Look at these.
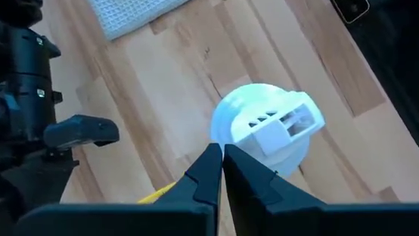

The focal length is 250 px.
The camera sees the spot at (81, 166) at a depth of 335 millimeters.
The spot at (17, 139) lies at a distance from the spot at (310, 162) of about 313 millimeters.
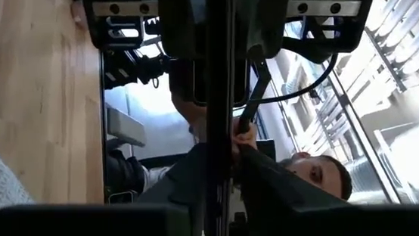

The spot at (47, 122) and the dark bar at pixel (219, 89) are 348 millimeters apart.
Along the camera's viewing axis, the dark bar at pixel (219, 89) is 84 millimeters out.
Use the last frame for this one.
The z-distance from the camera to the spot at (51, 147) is 331 millimeters.
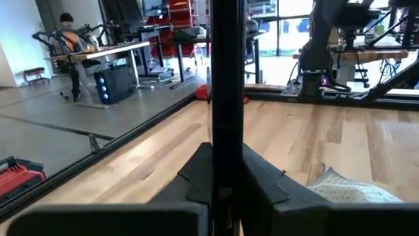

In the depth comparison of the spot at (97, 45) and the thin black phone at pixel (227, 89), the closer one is the thin black phone at pixel (227, 89).
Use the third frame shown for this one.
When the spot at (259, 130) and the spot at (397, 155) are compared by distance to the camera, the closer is the spot at (397, 155).
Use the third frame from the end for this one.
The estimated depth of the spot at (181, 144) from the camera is 324 millimeters.
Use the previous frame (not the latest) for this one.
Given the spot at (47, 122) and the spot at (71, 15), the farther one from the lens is the spot at (71, 15).
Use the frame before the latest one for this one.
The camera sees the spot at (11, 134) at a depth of 274 millimeters.
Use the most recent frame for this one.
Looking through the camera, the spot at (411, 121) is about 563 millimeters away.
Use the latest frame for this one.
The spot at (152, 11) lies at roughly 3872 millimeters from the camera.
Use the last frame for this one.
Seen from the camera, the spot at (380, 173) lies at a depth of 411 millimeters.
